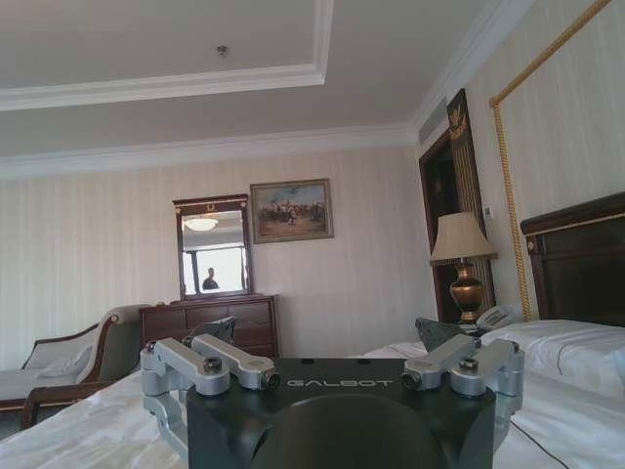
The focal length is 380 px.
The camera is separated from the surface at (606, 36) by 149.4cm.
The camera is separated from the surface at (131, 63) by 262.8cm.
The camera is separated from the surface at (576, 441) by 61.5cm.
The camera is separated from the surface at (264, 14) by 230.4cm.
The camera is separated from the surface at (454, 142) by 290.5cm.
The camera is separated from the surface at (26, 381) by 290.6cm.
